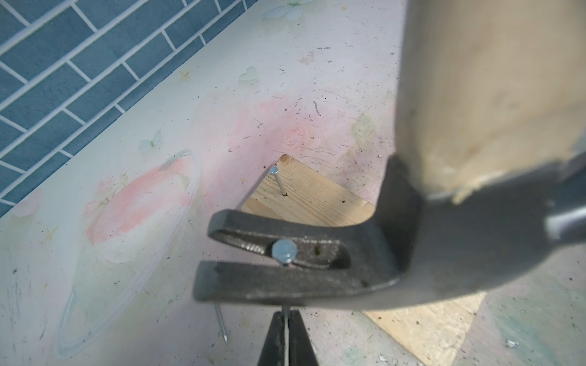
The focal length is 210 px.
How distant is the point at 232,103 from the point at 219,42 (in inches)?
6.46

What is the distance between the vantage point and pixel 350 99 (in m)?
0.30

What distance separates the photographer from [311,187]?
207mm

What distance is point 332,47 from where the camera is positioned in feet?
1.17

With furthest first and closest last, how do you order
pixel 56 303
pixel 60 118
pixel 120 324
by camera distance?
pixel 60 118 > pixel 56 303 > pixel 120 324

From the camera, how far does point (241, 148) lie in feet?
0.97

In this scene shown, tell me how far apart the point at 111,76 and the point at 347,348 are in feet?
1.72

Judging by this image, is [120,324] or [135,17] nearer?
[120,324]

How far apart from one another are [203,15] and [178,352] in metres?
0.55

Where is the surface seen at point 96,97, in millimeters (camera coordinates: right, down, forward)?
(-349, -142, 366)

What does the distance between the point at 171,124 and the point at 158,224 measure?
0.16 m

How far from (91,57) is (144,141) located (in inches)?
6.08

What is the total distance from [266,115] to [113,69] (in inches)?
11.72

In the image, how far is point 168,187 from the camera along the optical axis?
0.29 meters

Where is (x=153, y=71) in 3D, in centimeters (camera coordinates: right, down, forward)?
(-27.9, -20.6, 41.8)

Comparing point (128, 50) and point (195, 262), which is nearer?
point (195, 262)

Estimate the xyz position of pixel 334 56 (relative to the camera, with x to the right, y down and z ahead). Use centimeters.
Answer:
(6.5, -18.6, 34.4)

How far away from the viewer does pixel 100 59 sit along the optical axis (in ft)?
1.15

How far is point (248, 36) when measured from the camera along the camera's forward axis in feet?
1.35

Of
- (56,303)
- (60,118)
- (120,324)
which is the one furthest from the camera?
(60,118)

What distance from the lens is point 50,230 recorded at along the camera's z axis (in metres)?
0.29

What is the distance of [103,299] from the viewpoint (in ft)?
0.76

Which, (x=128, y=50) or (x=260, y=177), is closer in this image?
(x=260, y=177)
